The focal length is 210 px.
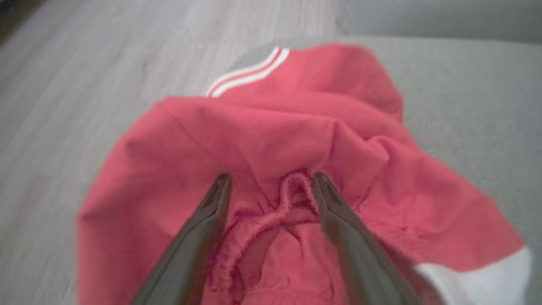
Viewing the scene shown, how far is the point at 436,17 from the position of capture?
32.8 centimetres

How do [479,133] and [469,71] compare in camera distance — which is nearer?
[479,133]

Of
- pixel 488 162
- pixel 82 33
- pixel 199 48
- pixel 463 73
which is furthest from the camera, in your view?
pixel 82 33

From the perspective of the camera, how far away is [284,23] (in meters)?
0.808

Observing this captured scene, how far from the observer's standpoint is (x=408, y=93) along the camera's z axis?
0.528ft

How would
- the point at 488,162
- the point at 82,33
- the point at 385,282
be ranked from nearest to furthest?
the point at 385,282 → the point at 488,162 → the point at 82,33

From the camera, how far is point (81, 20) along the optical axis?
97.6 centimetres

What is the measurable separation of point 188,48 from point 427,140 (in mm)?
901

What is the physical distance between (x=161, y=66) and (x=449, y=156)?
0.910 metres

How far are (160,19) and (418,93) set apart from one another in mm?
1122

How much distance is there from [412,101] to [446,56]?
6.5cm

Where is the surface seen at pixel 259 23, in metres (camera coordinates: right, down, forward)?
(-0.048, -0.558, 0.823)

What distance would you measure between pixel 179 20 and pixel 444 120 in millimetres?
1076

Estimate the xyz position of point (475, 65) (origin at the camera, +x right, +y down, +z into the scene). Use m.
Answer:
(0.174, -0.082, 0.167)

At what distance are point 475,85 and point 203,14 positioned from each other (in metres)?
1.035

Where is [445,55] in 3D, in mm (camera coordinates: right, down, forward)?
(153, -94, 175)

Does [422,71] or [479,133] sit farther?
[422,71]

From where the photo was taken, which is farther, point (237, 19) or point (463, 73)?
point (237, 19)

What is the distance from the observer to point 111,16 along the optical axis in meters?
0.955

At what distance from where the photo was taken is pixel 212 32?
827mm

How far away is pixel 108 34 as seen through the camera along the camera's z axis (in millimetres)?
895

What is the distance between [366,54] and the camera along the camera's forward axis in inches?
5.24

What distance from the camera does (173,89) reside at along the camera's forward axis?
726mm
